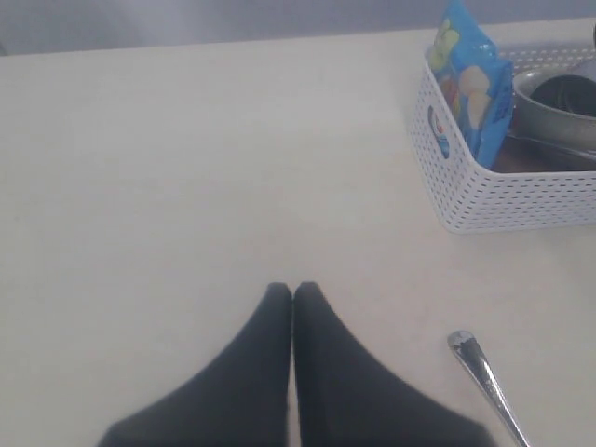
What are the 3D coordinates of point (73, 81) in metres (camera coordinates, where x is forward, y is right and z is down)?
(0.544, -0.262, -0.143)

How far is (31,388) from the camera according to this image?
33.0cm

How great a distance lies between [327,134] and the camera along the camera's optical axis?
1.654 ft

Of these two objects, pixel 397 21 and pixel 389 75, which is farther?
pixel 397 21

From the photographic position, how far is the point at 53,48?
2.439 ft

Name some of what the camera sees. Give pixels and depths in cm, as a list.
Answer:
- basket [503,196]: 37.6 cm

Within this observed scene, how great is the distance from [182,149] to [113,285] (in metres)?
0.163

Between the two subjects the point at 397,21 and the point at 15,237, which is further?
the point at 397,21

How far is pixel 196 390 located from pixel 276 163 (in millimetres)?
414

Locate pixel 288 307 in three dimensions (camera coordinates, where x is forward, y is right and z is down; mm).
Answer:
(99, -2, 23)

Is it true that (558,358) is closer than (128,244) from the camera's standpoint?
Yes

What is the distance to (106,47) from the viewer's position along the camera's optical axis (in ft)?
2.454

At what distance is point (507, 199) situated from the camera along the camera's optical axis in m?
0.381

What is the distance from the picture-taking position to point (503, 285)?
0.397 m

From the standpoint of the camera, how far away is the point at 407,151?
493 millimetres

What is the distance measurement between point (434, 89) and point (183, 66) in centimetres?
31.1

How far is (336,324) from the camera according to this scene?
91 mm

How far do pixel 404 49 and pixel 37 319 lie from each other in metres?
0.515
